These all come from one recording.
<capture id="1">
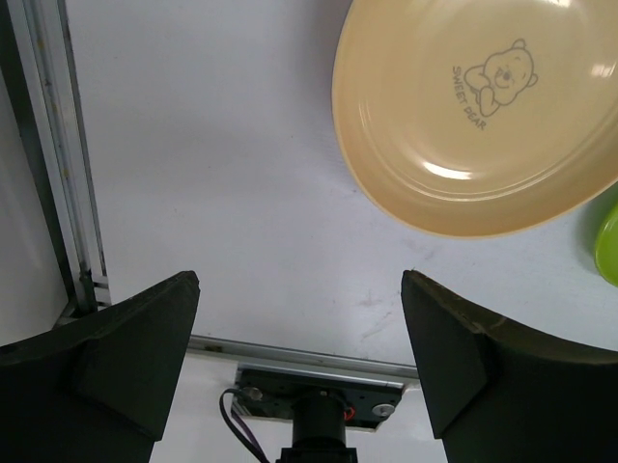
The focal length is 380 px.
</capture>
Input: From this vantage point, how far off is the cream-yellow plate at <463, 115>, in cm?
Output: 22.8 cm.
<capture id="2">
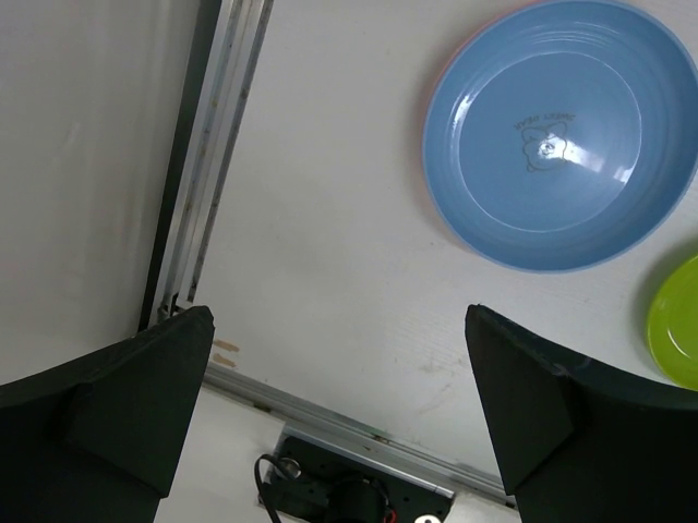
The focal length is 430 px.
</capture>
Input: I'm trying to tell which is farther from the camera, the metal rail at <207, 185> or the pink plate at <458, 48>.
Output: The farther one is the metal rail.
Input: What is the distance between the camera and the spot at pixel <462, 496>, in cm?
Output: Depth: 46.3 cm.
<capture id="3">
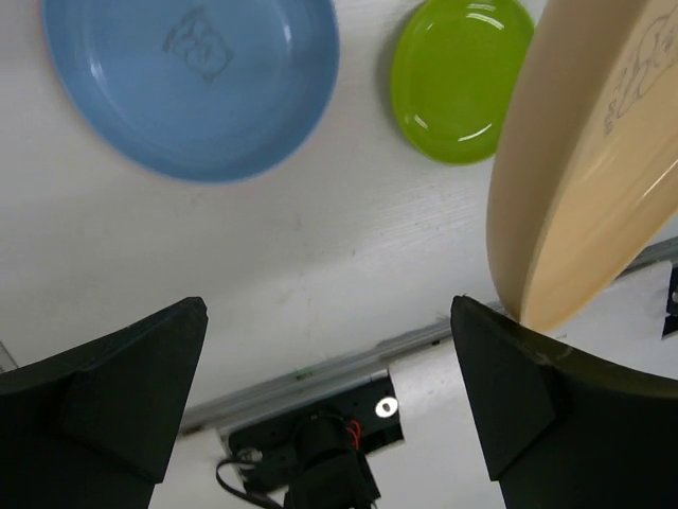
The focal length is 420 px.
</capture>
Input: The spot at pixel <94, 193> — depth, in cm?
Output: The camera is 33.7 cm from the spot at pixel <94, 193>.
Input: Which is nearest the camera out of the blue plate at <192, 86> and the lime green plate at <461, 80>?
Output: The blue plate, by the look of it.
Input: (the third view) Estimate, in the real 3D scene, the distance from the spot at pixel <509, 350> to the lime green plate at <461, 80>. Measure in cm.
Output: Roughly 34.0 cm.
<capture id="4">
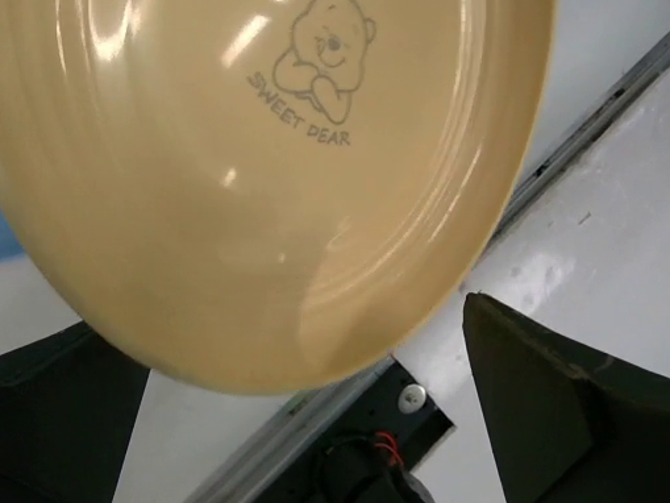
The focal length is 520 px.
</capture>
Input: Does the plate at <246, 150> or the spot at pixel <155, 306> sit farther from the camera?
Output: It's the plate at <246, 150>.
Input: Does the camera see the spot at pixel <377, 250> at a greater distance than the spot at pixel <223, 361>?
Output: yep
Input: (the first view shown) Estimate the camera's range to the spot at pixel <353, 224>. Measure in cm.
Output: About 30.9 cm from the camera.
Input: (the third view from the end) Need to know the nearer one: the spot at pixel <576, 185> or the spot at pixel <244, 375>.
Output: That would be the spot at pixel <576, 185>.
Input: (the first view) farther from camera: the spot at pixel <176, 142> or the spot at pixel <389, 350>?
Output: The spot at pixel <389, 350> is the farther one.
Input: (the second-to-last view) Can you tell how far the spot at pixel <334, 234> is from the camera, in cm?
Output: Approximately 40.7 cm.
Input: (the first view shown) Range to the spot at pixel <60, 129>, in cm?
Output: I'd estimate 28.9 cm.
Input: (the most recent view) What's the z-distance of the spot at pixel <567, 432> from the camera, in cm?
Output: I'd say 8.7 cm.
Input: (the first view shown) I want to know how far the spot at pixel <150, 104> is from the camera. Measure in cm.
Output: 25.0 cm.
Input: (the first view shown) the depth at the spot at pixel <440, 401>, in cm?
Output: Estimated at 10.4 cm.
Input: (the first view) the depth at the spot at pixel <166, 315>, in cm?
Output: About 11.7 cm from the camera.
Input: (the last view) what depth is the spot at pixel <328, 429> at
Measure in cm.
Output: About 46.4 cm.
